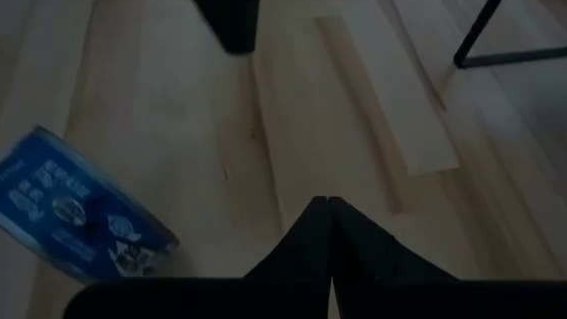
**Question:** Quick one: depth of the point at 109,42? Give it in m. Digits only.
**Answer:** 0.280

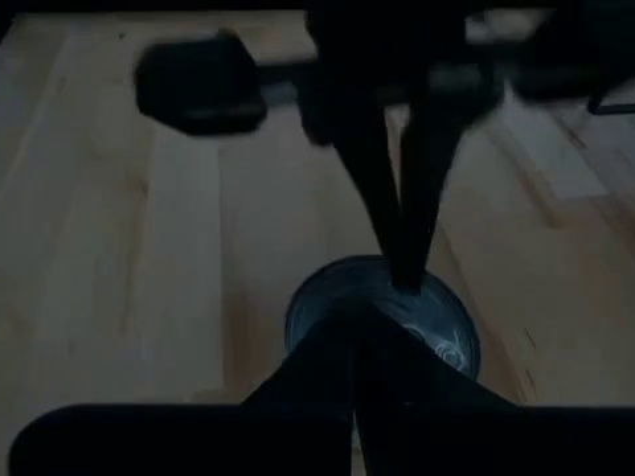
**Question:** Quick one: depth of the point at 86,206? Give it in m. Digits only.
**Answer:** 0.263

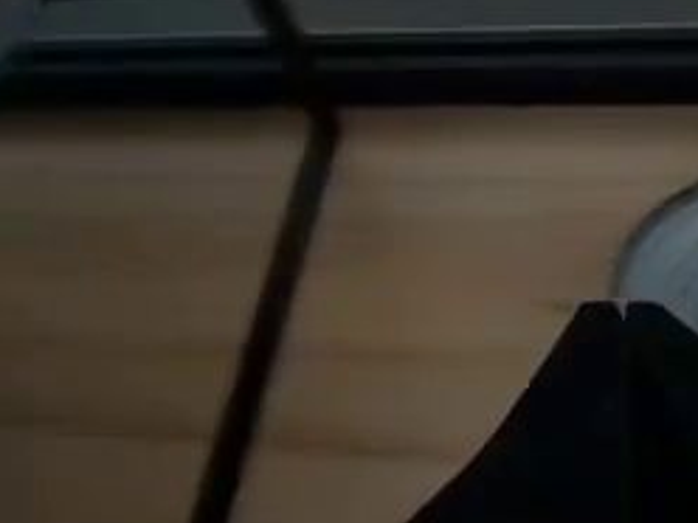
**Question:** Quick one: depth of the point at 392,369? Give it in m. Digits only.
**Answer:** 0.283

